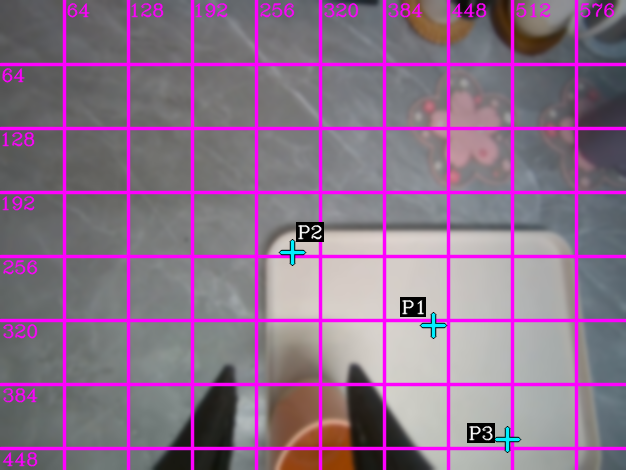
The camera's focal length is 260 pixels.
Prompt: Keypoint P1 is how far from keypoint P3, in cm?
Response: 14.4

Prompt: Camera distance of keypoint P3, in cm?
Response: 32.5

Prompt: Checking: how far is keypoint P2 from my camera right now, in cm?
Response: 30.1

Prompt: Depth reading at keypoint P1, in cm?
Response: 32.5

